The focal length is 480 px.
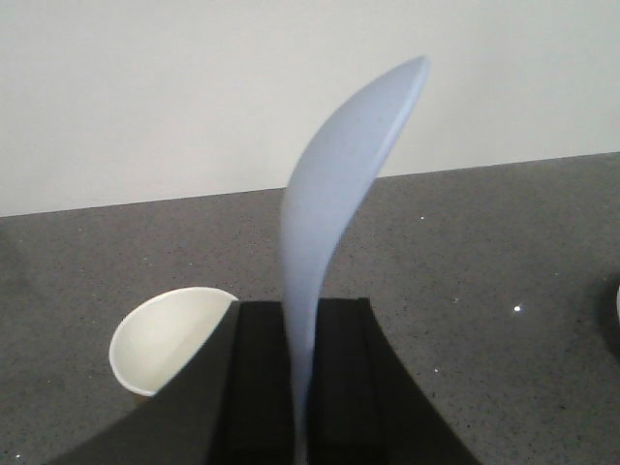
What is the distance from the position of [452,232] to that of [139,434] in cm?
57.8

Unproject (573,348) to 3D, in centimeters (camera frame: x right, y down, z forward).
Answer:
(24.8, 12.2, 44.0)

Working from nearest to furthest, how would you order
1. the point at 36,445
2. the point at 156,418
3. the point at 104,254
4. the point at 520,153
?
the point at 156,418 < the point at 36,445 < the point at 104,254 < the point at 520,153

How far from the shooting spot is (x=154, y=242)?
2.026ft

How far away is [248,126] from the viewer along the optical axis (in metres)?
0.662

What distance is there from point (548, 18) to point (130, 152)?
0.585m

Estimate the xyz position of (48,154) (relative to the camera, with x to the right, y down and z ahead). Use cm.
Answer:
(-33.6, -7.9, 64.8)

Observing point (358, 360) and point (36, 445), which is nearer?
point (358, 360)

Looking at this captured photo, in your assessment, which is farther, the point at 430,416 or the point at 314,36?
the point at 314,36

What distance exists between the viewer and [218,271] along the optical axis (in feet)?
1.839

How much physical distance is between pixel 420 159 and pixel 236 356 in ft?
2.195

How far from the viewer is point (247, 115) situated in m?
0.654

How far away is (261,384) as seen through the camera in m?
0.084

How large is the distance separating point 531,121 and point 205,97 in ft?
1.546

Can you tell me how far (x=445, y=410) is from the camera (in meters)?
0.395

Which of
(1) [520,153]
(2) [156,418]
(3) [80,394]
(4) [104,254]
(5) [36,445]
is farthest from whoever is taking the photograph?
(1) [520,153]

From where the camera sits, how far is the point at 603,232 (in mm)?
585

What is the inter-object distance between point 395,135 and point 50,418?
434 mm

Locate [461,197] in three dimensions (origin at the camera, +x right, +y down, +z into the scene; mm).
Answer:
(227, -23, 672)

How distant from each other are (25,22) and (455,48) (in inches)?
20.91

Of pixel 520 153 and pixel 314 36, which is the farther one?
pixel 520 153

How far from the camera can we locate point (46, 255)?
1.989 feet

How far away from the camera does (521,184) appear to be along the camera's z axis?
0.692 meters
